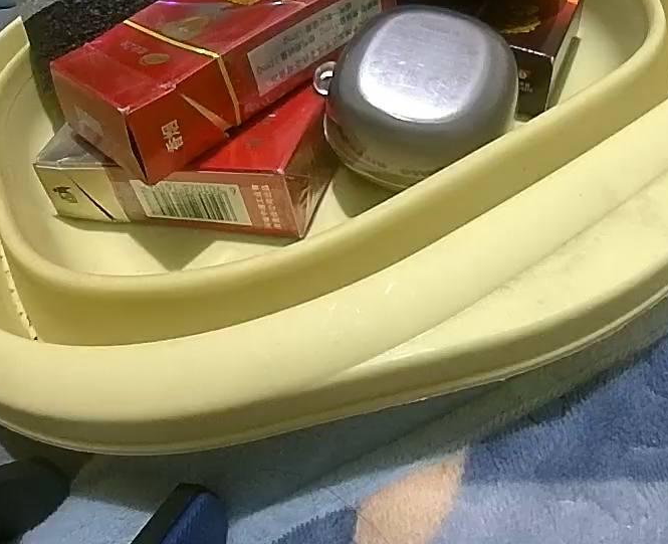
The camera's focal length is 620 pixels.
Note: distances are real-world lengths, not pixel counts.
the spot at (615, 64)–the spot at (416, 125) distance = 8.5 cm
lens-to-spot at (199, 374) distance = 9.3 cm
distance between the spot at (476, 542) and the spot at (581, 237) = 5.5 cm
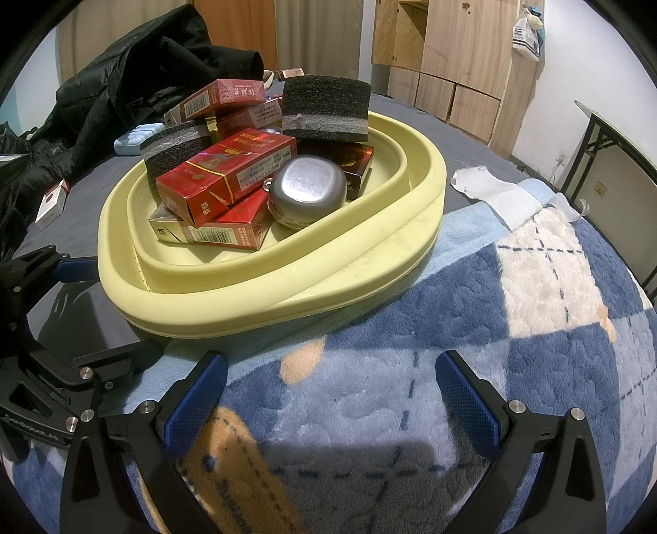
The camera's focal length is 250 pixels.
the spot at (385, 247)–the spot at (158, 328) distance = 10.2 cm
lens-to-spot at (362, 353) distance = 10.7 cm
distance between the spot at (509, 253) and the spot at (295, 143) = 16.2 cm
